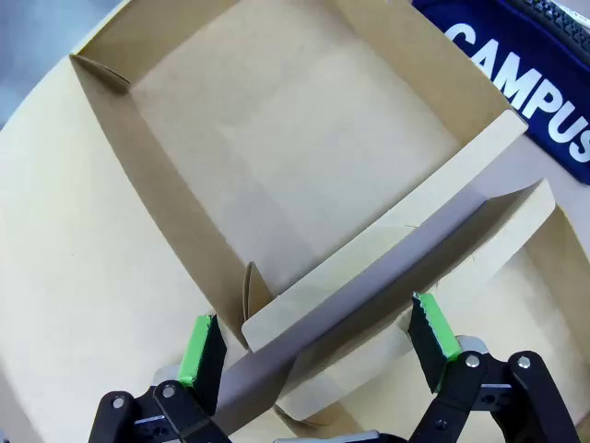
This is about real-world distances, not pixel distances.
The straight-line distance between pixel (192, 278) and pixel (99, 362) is 77 millimetres.
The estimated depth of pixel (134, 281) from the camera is 160 millimetres.
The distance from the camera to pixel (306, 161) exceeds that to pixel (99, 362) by 89 millimetres.
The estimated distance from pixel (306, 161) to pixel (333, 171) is 21 millimetres.
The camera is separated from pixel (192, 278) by 161 millimetres.
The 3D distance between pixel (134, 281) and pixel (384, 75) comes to 228 millimetres.
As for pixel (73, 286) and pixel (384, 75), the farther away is pixel (384, 75).
